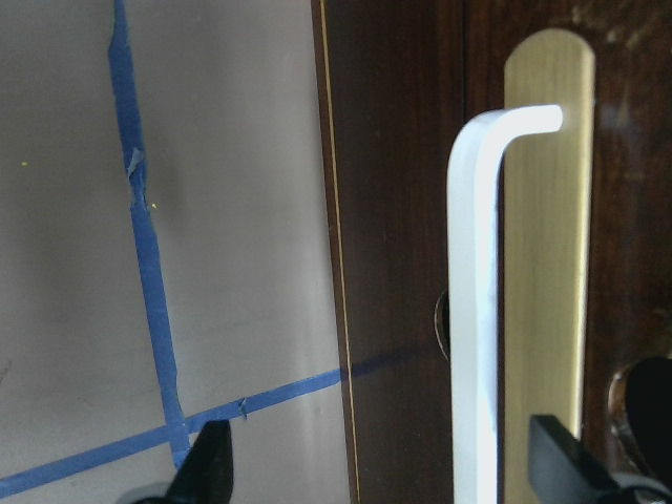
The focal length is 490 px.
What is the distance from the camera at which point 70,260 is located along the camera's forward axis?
22.4 centimetres

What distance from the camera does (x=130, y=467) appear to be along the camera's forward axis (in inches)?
9.94

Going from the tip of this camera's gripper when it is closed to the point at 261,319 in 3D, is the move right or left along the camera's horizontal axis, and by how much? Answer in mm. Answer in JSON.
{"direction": "left", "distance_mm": 56}

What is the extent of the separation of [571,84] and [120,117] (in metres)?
0.189

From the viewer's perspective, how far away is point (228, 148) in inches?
9.88

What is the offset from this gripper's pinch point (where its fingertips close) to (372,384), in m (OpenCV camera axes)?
(0.006, 0.016, 0.112)

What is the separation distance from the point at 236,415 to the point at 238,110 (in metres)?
0.168

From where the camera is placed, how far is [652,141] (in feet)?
0.397

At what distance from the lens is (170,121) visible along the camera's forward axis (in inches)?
9.26

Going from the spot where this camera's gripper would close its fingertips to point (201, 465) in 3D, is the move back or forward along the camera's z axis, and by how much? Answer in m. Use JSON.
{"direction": "back", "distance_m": 0.041}

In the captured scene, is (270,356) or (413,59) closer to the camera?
(413,59)

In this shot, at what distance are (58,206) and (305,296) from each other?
0.442 ft

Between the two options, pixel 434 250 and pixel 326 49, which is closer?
pixel 434 250

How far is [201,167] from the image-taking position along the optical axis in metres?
0.246

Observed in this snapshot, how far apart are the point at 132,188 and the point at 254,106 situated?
74 mm

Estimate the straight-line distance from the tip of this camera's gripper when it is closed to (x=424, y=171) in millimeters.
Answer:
101

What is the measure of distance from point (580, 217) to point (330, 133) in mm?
158

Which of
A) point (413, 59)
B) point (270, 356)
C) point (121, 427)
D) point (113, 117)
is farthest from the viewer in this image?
point (270, 356)

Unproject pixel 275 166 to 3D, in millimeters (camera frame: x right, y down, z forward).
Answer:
(-34, -48, 265)

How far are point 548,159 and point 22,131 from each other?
208 mm

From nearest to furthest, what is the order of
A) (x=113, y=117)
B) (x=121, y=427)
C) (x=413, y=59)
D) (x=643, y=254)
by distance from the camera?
(x=643, y=254) → (x=413, y=59) → (x=113, y=117) → (x=121, y=427)

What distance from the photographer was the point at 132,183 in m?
0.232

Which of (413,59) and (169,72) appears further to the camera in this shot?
(169,72)

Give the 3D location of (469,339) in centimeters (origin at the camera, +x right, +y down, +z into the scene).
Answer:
(3.8, 2.5, 14.1)

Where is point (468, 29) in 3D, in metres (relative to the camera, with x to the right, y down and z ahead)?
(0.044, -0.075, 0.163)

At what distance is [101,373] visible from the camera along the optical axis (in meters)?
0.238

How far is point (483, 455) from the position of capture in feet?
0.482
